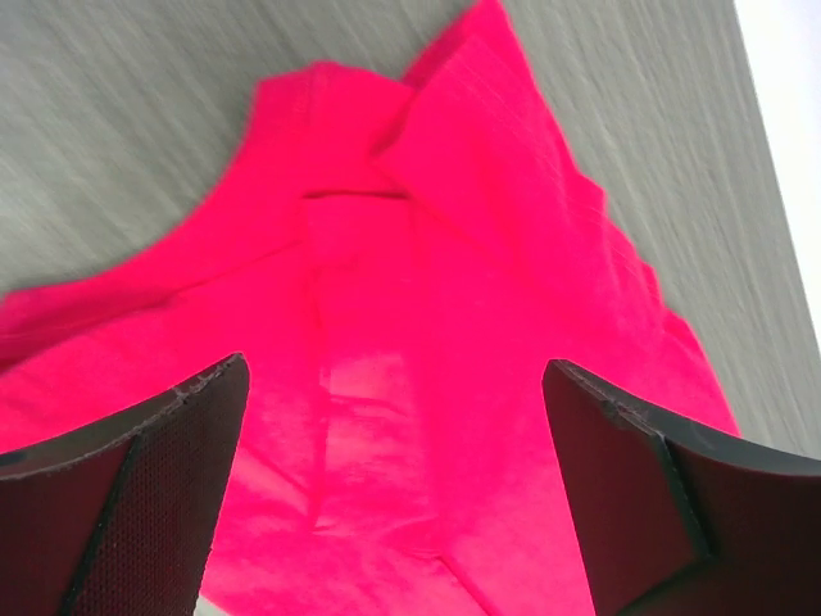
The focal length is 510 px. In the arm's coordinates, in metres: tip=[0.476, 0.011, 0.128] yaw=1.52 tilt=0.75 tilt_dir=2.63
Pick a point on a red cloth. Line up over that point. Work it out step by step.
Red cloth: at (403, 243)
Going straight down, the gripper lands at: (319, 304)
Error right in the image ≈ 0.043 m
Error up in the image ≈ 0.028 m
Image right, in the arm's axes = (cos(yaw), sin(yaw)) = (cos(1.52), sin(1.52)) = (0.051, 0.999)
Image up, in the arm's axes = (-sin(yaw), cos(yaw)) = (-0.999, 0.051)
Move = error right × image right + error up × image up = 0.043 × (0.051, 0.999) + 0.028 × (-0.999, 0.051) = (-0.026, 0.044) m
New position = tip + move = (0.476, 0.011) + (-0.026, 0.044) = (0.450, 0.055) m
Distance to move = √((-0.026)² + 0.044²) = 0.051 m
Lined up before the move (within 0.02 m)? 0.051 ≥ 0.02, so no
